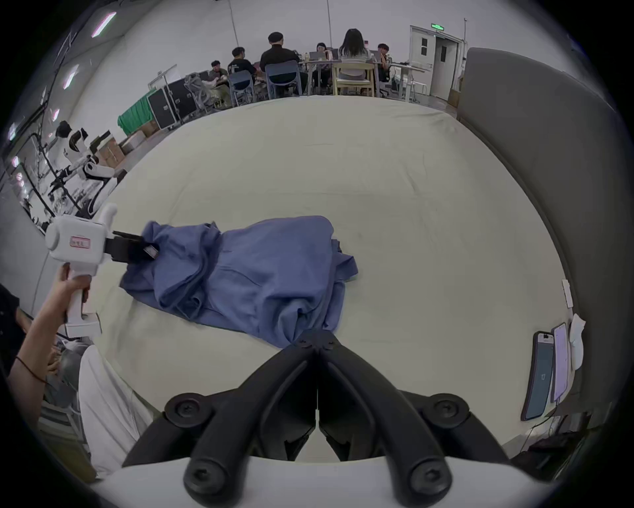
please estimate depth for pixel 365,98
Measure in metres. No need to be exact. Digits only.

0.84

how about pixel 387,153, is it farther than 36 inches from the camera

No

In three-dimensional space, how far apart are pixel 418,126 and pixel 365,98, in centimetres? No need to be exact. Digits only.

52

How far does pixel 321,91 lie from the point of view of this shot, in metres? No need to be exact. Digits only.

2.90

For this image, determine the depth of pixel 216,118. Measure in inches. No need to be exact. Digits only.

35

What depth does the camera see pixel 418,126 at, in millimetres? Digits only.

556

